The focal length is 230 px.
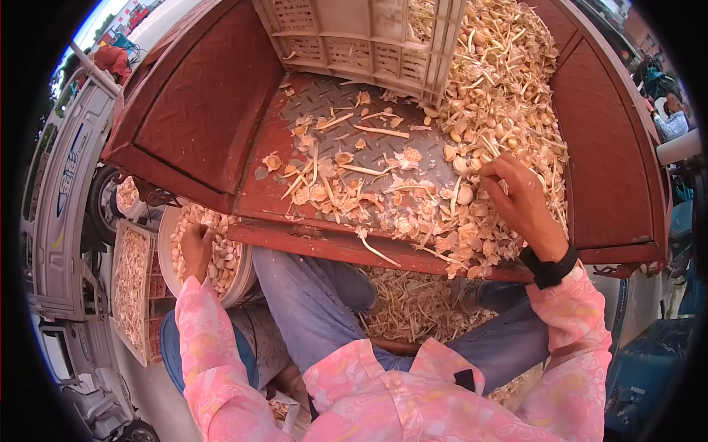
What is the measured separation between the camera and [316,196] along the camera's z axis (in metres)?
0.322

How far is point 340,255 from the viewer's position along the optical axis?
0.321 metres

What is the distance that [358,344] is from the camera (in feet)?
1.216

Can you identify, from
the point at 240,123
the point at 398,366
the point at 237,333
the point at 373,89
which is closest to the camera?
the point at 240,123

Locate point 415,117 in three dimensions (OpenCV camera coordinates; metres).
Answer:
(0.088, -0.191, 0.354)

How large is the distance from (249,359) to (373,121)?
1.795ft

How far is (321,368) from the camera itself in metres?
0.346

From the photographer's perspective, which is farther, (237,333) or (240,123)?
(237,333)

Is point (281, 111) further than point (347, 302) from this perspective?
No

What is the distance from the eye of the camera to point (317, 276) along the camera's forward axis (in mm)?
378

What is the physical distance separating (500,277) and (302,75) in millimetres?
528

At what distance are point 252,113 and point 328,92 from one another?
14.6cm

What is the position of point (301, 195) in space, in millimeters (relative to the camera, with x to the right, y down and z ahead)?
(-92, -47, 320)

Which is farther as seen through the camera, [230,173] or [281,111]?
[281,111]

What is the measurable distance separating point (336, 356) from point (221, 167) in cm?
36.4

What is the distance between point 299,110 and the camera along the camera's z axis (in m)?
0.357

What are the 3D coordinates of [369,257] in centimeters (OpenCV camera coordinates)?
(0.7, 4.4, 32.1)

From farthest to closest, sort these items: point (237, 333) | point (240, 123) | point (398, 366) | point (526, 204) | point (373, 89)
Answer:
point (237, 333), point (373, 89), point (398, 366), point (240, 123), point (526, 204)

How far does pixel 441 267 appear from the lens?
322 mm

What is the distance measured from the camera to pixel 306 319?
0.350 meters

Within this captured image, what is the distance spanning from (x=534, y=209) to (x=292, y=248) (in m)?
0.326

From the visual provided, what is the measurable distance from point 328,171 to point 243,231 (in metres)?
0.161

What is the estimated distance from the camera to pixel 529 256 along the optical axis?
0.824 feet
